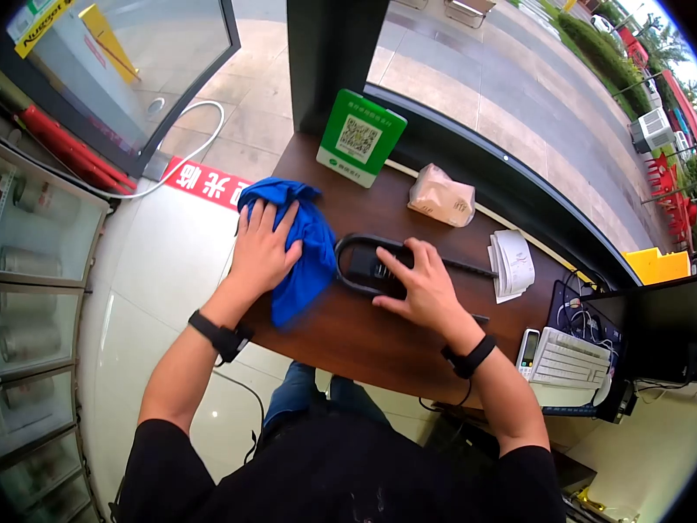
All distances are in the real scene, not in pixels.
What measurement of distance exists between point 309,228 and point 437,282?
0.223 m

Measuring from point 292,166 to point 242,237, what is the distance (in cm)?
16.5

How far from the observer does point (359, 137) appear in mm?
398

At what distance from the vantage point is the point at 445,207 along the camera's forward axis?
43.9 cm

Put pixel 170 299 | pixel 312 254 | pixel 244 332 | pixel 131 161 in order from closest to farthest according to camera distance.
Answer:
pixel 244 332 < pixel 312 254 < pixel 131 161 < pixel 170 299

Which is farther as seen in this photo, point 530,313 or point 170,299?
point 170,299

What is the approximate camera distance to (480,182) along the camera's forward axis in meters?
0.491

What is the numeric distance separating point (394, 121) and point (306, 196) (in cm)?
19.0

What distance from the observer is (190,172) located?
4.269 ft

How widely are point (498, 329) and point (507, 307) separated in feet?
0.167

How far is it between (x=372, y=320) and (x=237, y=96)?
175.9 centimetres

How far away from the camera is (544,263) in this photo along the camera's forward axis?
20.40 inches

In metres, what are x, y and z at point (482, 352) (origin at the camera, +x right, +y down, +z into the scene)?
(0.200, 0.134, 0.346)

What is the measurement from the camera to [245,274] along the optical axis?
36.9 cm

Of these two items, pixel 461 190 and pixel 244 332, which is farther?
pixel 461 190

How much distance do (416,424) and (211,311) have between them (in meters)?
1.512

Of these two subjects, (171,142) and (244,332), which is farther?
(171,142)

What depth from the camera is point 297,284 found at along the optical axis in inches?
16.89

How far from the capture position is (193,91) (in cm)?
120.4

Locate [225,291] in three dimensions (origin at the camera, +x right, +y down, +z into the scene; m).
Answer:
(-0.175, 0.042, 0.350)

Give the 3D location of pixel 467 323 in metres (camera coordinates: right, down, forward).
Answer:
(0.176, 0.091, 0.362)

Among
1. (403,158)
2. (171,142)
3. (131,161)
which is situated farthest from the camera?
(171,142)

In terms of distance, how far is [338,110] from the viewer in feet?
1.208
